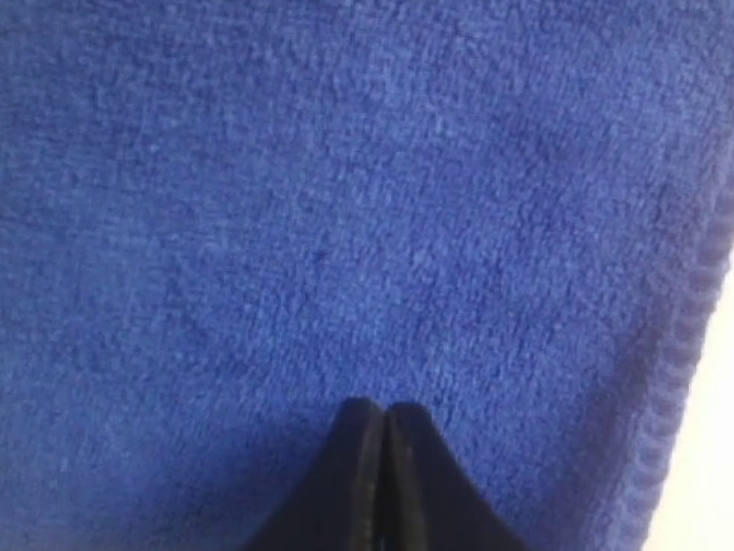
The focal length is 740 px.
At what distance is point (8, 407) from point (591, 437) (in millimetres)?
99

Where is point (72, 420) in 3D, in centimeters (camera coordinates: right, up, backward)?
(-4.9, -2.4, -12.5)

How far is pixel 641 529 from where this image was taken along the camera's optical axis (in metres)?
0.134

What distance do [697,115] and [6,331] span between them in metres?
0.117

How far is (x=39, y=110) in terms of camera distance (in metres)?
0.112

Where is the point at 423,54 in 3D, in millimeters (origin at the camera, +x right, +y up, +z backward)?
(9, 34, -115)

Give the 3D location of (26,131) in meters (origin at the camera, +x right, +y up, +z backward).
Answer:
(-0.051, 0.022, -0.113)

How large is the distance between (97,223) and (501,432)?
76mm

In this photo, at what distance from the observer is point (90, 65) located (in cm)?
11.1

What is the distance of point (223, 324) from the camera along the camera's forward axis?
0.403 ft

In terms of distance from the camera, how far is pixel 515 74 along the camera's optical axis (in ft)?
0.383

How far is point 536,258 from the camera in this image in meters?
0.123

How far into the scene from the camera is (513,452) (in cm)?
13.0

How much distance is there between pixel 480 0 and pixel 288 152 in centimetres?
3.8

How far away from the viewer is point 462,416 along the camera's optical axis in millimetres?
128

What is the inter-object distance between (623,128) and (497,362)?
0.144 feet

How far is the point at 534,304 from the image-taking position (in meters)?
0.125
